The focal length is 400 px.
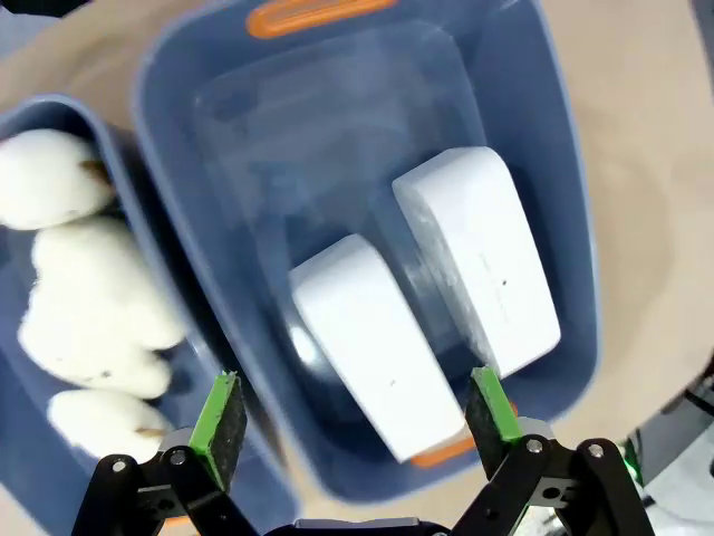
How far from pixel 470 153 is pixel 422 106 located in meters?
0.07

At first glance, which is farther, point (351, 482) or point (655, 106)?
point (655, 106)

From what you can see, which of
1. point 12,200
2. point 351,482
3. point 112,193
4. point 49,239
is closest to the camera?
point 12,200

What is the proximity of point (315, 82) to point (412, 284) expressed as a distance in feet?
0.49

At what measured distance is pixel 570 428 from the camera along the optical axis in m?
0.38

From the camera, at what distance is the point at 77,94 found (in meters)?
0.20

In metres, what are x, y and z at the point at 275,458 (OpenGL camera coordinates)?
(-0.043, -0.097, -0.196)

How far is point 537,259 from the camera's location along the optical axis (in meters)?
0.21

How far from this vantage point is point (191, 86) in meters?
0.20

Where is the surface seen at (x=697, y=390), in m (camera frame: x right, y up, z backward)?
(2.223, -0.757, -1.877)

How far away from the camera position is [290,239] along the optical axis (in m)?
0.25

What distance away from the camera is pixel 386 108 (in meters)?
0.24

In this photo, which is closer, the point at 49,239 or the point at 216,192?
the point at 49,239

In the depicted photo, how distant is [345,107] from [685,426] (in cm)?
325.8

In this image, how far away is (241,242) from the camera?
246mm

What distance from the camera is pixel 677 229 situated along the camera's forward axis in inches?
13.70

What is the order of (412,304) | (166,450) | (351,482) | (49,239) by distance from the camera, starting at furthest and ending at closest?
1. (412,304)
2. (351,482)
3. (49,239)
4. (166,450)

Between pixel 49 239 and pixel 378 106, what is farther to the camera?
pixel 378 106

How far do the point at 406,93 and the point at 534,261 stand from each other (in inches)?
5.27

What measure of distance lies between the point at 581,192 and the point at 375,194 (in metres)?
0.13

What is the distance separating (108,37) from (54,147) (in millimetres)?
122

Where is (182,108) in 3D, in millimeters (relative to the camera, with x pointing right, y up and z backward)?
(-98, 93, -201)

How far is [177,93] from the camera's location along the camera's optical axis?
0.605ft
